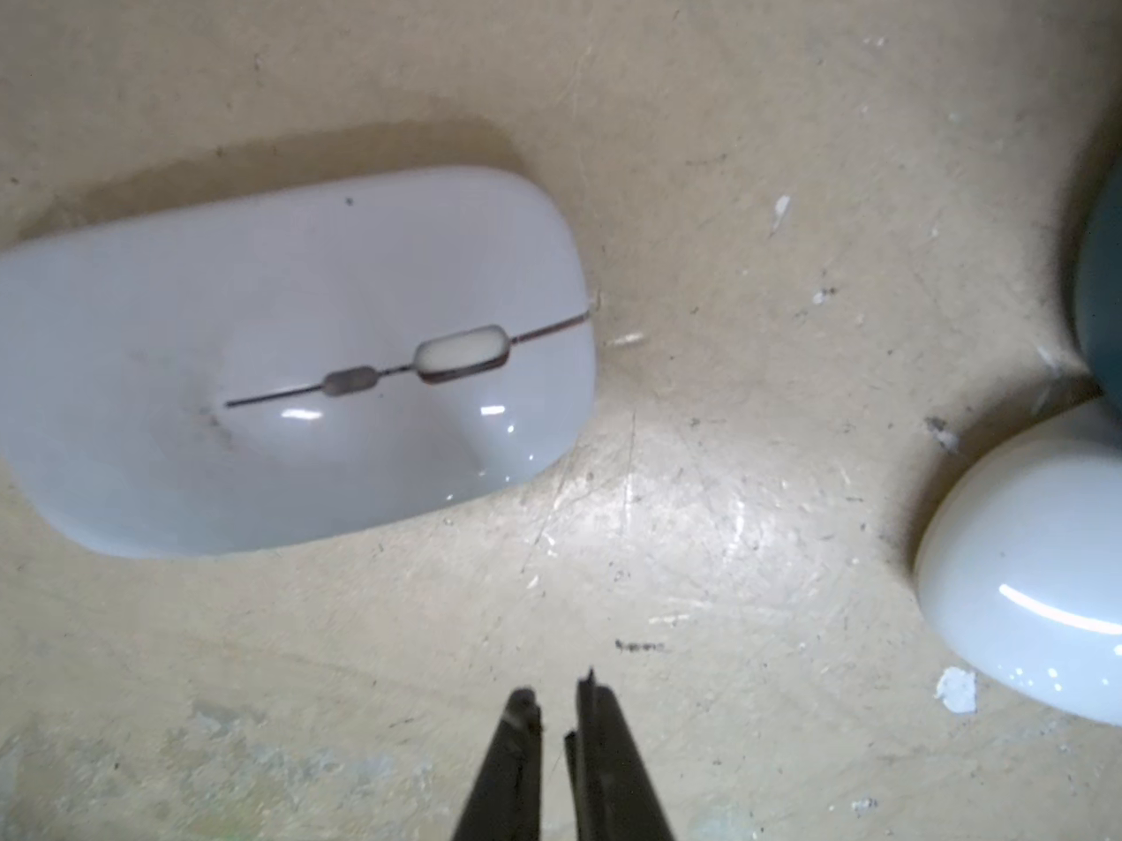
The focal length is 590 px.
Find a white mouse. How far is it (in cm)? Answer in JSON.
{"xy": [275, 369], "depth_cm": 9.4}
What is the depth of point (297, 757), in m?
0.15
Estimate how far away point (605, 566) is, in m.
0.14
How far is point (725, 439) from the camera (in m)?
0.13
